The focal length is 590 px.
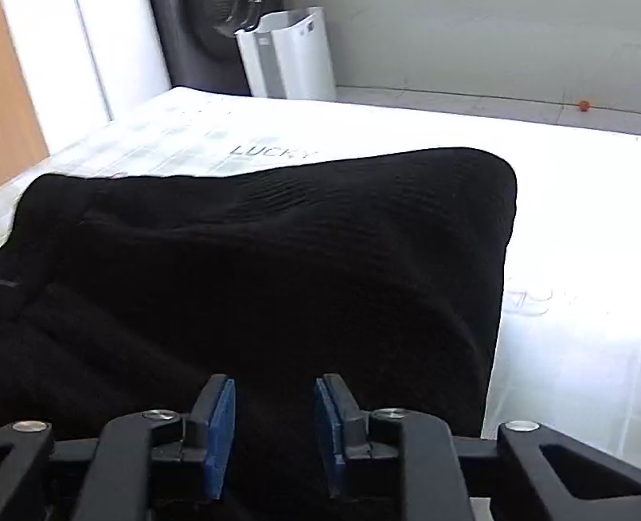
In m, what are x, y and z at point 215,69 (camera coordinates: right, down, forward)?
(-0.378, -0.696, 2.079)

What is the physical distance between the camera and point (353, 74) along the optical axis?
2339mm

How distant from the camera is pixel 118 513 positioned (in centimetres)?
6.6

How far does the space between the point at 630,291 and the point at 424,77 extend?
2043mm

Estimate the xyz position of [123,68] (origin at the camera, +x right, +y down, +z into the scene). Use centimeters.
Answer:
(-62.0, -61.2, 175.7)

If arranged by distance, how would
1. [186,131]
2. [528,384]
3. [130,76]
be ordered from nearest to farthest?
[528,384], [186,131], [130,76]

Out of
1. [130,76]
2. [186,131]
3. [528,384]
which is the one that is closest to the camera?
[528,384]

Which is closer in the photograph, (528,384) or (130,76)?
(528,384)

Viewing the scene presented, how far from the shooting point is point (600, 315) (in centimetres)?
30.0

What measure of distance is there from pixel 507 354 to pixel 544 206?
0.496 ft

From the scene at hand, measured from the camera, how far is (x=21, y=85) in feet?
4.402

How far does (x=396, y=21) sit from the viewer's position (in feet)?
6.975

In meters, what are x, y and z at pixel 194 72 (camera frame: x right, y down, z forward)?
(-0.436, -0.658, 1.990)

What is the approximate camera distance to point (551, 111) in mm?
1969

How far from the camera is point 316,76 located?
2.184 m

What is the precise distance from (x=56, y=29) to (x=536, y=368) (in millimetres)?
1650

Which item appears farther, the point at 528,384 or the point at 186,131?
the point at 186,131

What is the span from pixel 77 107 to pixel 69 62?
13.8 cm

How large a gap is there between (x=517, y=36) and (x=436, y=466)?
2.151 meters

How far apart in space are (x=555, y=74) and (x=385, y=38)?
2.174 ft

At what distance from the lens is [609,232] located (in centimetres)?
36.0

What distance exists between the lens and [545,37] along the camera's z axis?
1897 mm
